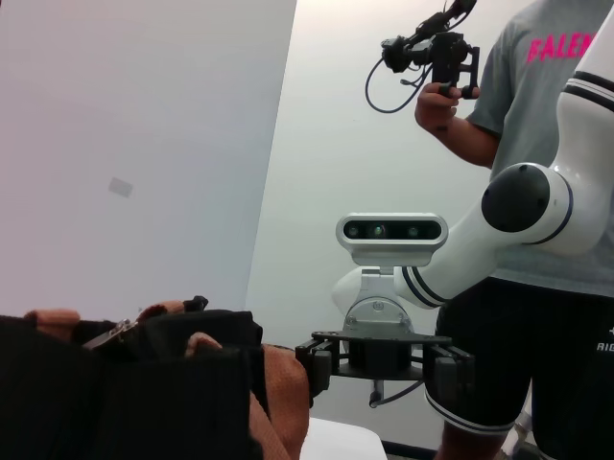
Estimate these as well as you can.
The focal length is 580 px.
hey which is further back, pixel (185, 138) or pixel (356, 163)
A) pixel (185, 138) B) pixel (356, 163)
B) pixel (356, 163)
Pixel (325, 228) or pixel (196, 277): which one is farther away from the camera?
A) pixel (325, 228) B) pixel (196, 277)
A) pixel (325, 228)
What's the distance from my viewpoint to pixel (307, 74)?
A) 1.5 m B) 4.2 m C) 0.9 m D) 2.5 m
D) 2.5 m
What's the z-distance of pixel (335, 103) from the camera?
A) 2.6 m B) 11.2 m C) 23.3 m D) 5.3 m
A) 2.6 m
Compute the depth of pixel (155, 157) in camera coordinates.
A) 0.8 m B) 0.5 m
A) 0.8 m
